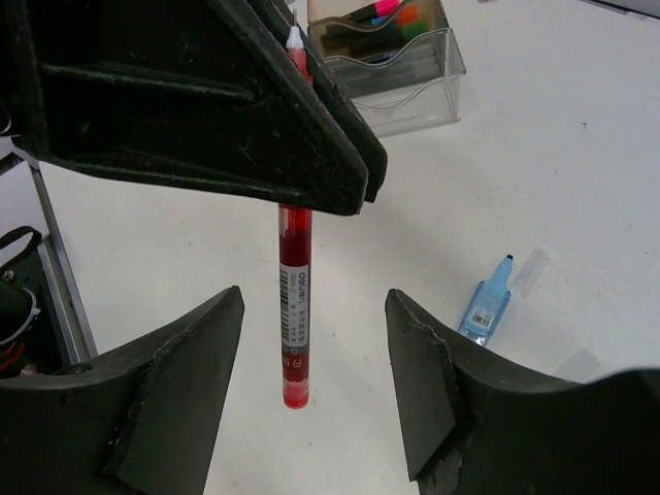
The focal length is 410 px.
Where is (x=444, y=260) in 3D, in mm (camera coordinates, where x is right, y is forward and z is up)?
(104, 365, -6)

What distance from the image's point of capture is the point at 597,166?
1.233 ft

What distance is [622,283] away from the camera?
0.318 m

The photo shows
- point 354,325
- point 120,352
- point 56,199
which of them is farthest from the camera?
point 56,199

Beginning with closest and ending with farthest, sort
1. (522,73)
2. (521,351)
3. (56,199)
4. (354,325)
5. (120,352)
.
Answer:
(120,352) → (521,351) → (354,325) → (522,73) → (56,199)

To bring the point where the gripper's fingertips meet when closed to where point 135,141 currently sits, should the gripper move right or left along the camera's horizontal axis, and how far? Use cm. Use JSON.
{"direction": "left", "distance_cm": 4.6}

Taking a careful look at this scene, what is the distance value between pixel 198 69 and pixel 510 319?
0.306 meters

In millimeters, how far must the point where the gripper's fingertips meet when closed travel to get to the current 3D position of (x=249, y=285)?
265

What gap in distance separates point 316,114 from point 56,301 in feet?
1.555

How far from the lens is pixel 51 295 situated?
1.483 feet

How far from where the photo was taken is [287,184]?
0.101m

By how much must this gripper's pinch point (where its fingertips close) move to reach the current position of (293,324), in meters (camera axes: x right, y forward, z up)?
(-0.005, -0.023, -0.005)

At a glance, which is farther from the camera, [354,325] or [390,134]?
[390,134]

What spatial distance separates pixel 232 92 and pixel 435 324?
3.06 inches

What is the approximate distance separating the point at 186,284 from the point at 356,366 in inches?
8.00

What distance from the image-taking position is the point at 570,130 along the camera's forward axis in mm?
405

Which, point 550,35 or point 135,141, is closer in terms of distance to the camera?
point 135,141

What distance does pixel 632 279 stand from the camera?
317mm

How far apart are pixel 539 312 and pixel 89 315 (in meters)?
0.444

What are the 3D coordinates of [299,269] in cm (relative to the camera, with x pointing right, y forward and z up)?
(-0.9, 11.8, -0.5)

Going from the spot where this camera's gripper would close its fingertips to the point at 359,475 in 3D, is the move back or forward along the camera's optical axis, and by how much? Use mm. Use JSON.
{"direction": "forward", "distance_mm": 145}

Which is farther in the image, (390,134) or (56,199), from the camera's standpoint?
(56,199)

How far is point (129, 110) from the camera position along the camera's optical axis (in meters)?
0.104

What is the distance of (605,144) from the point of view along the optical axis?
1.267 ft

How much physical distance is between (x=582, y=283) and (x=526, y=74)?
0.870 feet

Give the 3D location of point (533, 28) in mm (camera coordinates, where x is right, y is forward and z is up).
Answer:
(252, 496, 280)

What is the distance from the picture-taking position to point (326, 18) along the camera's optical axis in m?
0.551
